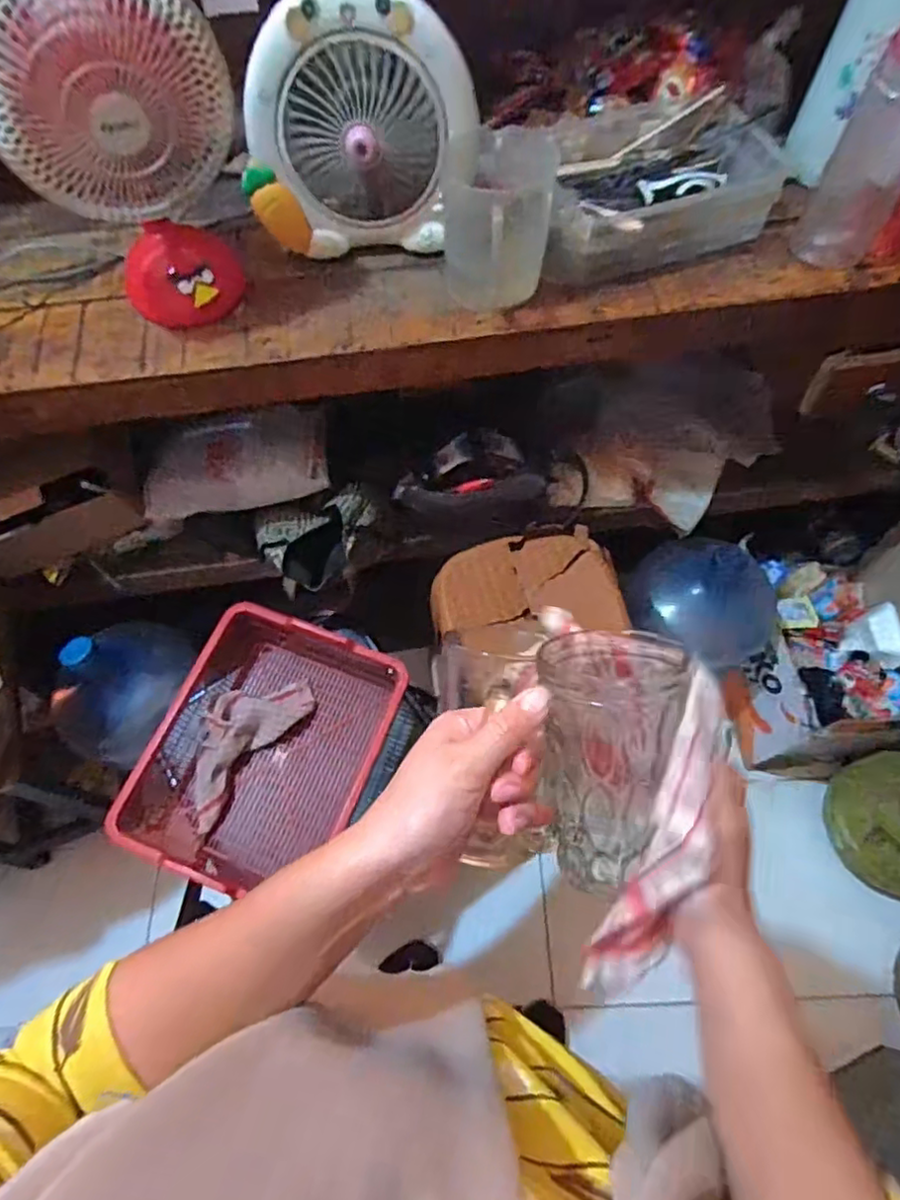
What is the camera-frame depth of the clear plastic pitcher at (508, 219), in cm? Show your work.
Opposite edges: (504, 128), (484, 312)
Real span across the line of sight ≈ 21.5 cm
Span in pixels = √((504 − 484)² + (312 − 128)²) = 185 px
Focal length ≈ 640 px
Depth = focal length × real span / span in pixels = 640 × 21.5 / 185 = 74.4 cm
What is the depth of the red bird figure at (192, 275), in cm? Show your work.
Opposite edges: (124, 276), (245, 276)
Real span across the line of sight ≈ 14.7 cm
Span in pixels = 245 − 124 = 121 px
Depth = focal length × real span / span in pixels = 640 × 14.7 / 121 = 77.8 cm
